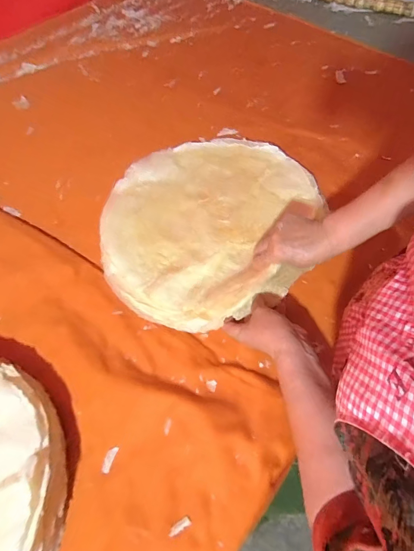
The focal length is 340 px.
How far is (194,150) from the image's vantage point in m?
0.698

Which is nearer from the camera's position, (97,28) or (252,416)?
(252,416)

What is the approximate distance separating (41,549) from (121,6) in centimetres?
130.3

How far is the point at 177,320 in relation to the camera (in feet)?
1.802

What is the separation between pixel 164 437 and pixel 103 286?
0.258 m

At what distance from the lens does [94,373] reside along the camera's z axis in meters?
0.544

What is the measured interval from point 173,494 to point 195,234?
370 mm

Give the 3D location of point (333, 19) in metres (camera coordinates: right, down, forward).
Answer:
(0.381, -0.780, 0.906)

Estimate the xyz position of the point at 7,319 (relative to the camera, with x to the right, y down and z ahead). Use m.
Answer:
(-0.293, 0.058, 0.607)

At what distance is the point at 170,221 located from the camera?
2.075ft

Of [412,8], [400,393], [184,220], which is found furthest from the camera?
[412,8]

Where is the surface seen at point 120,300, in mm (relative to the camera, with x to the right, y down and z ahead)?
(-129, 33, 595)

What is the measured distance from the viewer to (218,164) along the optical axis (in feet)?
2.233

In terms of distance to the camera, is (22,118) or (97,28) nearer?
(22,118)

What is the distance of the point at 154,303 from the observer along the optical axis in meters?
0.563

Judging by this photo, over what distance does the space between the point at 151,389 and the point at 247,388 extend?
0.133 m

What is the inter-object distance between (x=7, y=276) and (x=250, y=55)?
761 mm

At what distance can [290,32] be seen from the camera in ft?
2.893

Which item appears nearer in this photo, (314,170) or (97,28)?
(314,170)

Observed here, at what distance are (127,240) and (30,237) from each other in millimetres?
176

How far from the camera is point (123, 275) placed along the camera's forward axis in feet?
1.956

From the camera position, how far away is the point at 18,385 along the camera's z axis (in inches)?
20.38

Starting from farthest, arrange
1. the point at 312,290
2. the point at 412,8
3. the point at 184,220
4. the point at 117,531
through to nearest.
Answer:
the point at 412,8 > the point at 184,220 > the point at 312,290 > the point at 117,531
